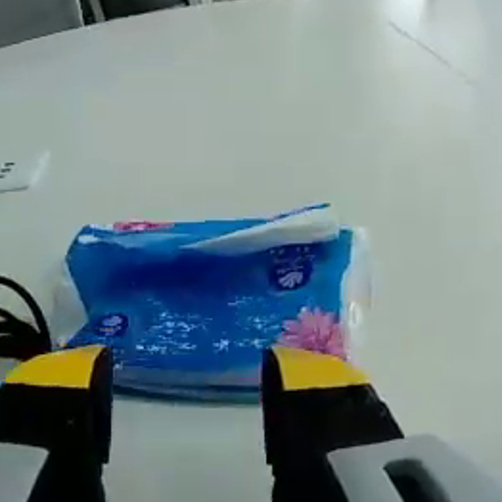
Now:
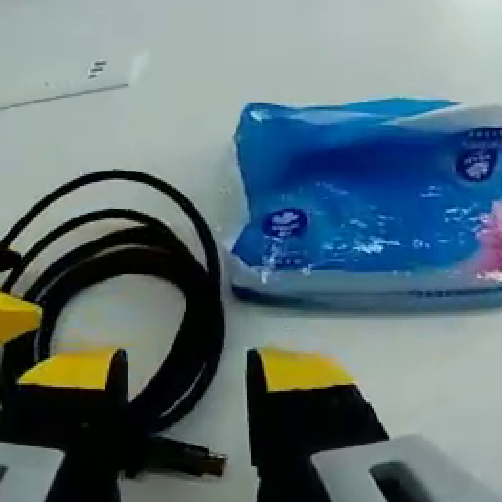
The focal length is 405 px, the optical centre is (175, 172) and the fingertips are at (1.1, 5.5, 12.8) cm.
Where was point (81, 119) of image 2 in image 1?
out of view
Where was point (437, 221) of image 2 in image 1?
[240, 328]
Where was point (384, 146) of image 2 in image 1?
[192, 263]
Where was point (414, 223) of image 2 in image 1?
[218, 329]
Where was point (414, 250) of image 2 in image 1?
[214, 352]
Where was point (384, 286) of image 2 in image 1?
[183, 380]
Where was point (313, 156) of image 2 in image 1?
[130, 272]
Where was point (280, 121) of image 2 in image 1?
[102, 244]
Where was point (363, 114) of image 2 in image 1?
[179, 234]
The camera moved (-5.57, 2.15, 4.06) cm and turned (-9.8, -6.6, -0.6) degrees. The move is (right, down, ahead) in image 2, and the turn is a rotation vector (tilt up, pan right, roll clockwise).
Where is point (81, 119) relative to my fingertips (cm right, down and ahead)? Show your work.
Same point in image 1: out of view, so can't triangulate
Estimated depth ≈ 30.2 cm
Right of the camera ≈ -7.2 cm
Down from the camera ≈ -4.0 cm
Offset = (right, down, depth) - fingertips = (-7.2, -4.0, 30.2) - (1.1, 5.5, 12.8) = (-8.3, -9.5, 17.4) cm
Between the fingers? no
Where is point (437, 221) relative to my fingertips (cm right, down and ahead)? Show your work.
Same point in image 1: (240, 328)
Lens distortion: too large to triangulate
Estimated depth ≈ 13.6 cm
Right of the camera ≈ 10.5 cm
Down from the camera ≈ 2.0 cm
Offset = (right, down, depth) - fingertips = (10.5, 2.0, 13.6) - (1.1, 5.5, 12.8) = (9.4, -3.5, 0.8) cm
Between the fingers? no
